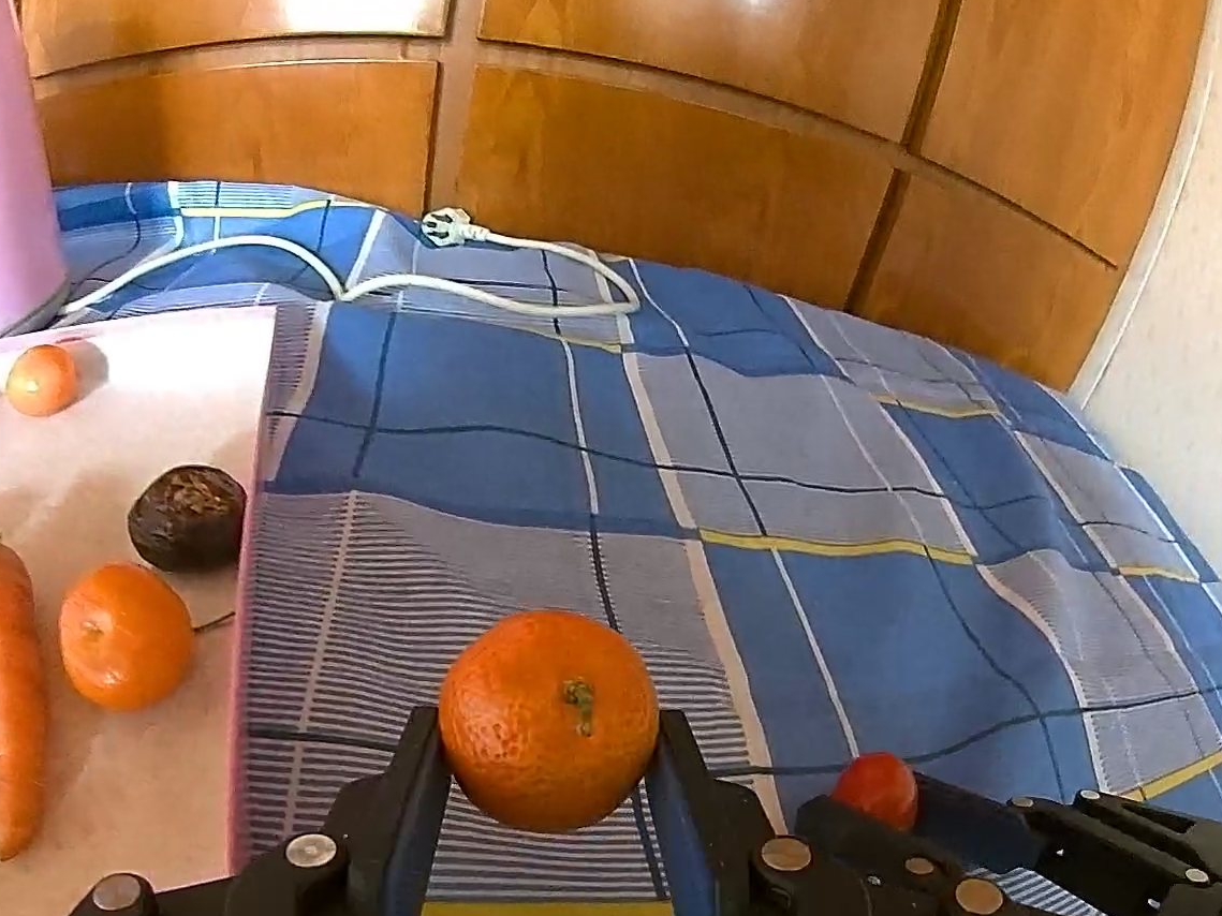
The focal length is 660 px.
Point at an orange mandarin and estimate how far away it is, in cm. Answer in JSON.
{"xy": [548, 734], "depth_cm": 9.7}
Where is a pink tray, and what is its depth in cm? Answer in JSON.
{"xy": [248, 546], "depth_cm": 17.4}
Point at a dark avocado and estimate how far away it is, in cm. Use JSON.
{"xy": [187, 519], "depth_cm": 18.3}
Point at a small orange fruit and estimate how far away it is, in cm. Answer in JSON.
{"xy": [42, 380], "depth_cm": 22.8}
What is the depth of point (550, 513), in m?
0.259
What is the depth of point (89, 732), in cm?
14.8
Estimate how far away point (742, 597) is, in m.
0.243
